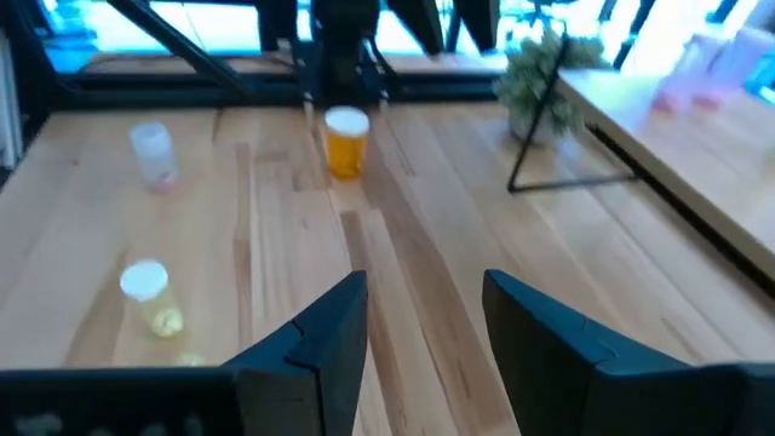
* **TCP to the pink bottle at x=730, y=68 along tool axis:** 25.8 centimetres
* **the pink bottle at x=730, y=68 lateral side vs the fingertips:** Right
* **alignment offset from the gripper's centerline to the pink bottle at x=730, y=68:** Right: 27.3 centimetres, up: 5.9 centimetres
